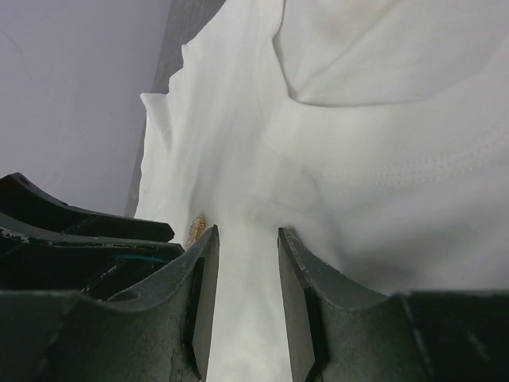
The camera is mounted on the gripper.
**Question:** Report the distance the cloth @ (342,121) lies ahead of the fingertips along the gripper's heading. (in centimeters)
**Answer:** about 2.4 cm

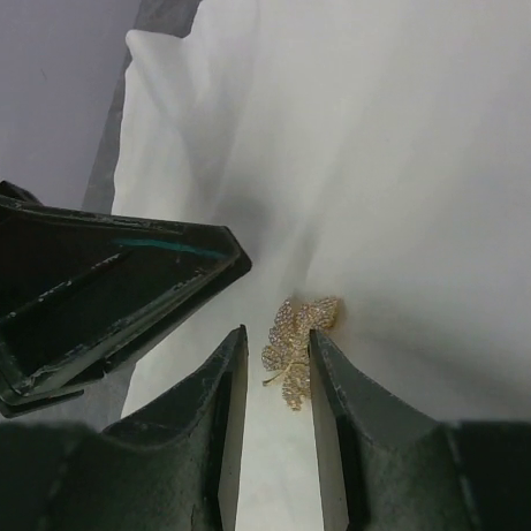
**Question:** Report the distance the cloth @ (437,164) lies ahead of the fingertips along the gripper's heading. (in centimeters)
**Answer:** about 3.2 cm

